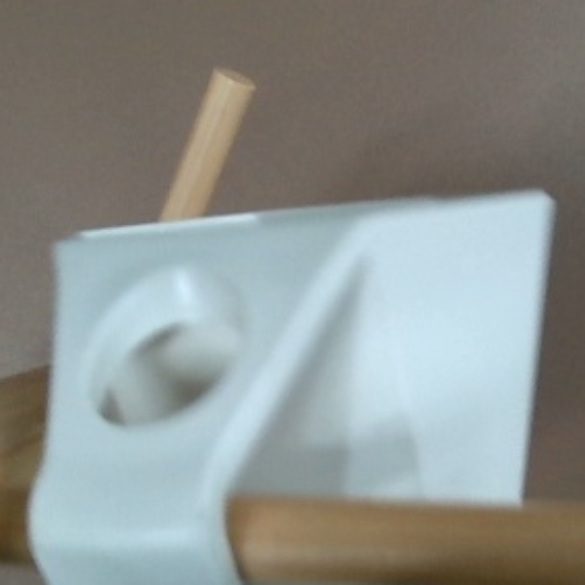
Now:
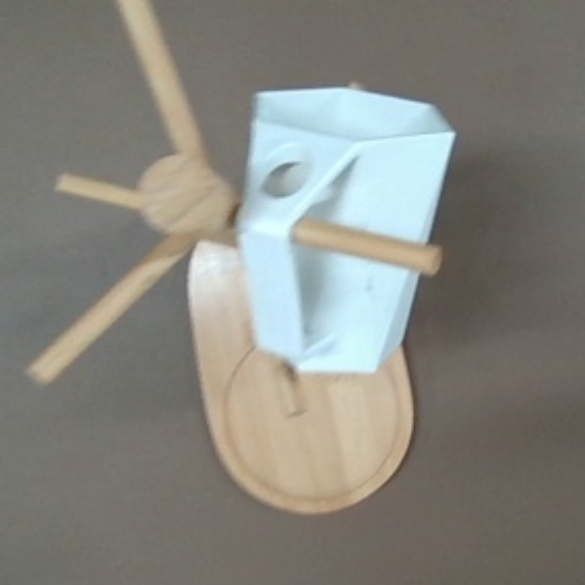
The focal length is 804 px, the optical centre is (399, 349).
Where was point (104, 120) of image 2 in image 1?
out of view
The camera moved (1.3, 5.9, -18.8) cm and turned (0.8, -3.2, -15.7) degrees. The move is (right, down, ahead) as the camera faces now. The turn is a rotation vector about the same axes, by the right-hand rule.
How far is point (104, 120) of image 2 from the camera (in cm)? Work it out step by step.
In image 1: out of view, so can't triangulate
Depth by eye ~ 52.8 cm
